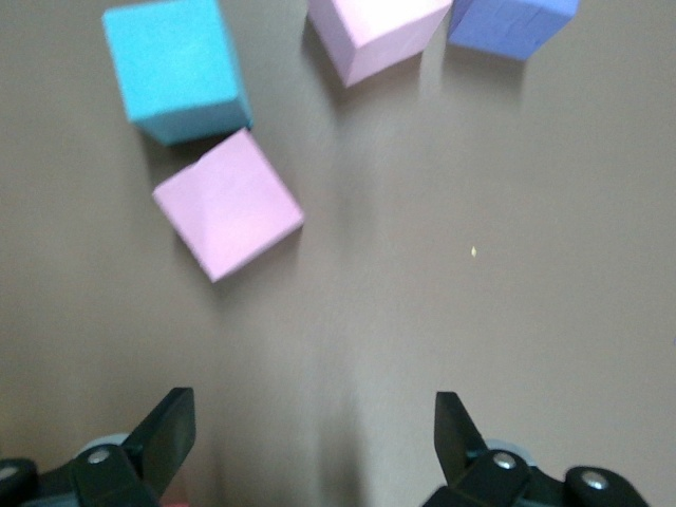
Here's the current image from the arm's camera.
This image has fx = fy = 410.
Seen from the wrist camera, the pink cube at (228, 205) is offset from the fingertips by 52 millimetres to the left.
